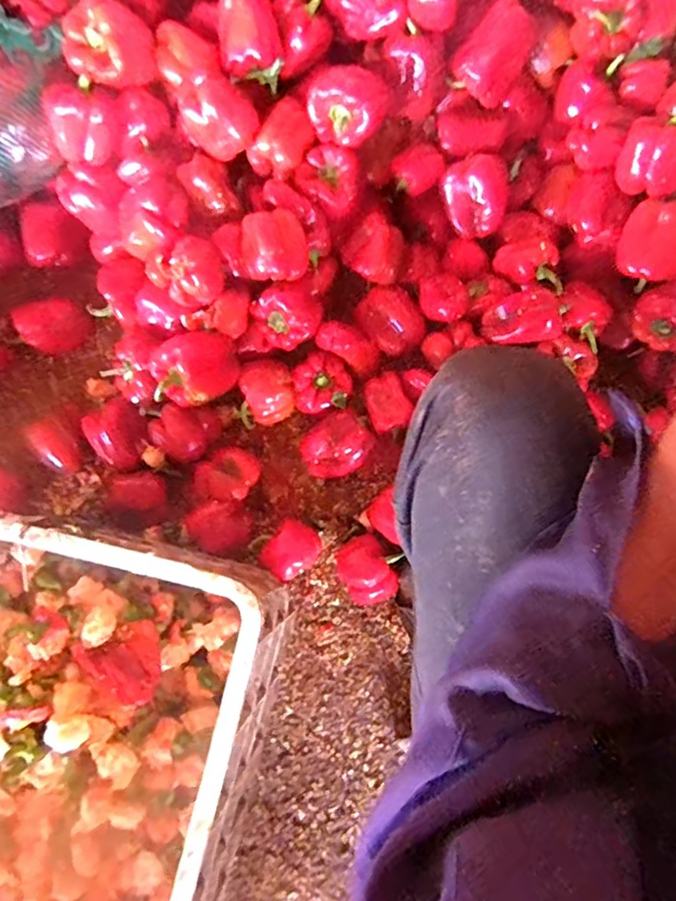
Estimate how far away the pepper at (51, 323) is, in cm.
79.6
